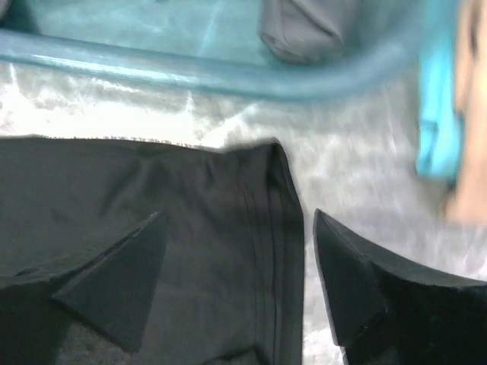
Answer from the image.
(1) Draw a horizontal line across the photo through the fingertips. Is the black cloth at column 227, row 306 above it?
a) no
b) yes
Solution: a
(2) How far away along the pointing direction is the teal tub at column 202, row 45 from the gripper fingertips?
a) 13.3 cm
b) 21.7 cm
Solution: a
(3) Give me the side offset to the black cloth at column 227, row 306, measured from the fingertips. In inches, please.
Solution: Left: 0.5 in
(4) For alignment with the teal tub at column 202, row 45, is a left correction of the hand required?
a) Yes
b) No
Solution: a
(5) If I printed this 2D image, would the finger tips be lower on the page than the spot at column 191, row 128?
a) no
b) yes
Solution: b
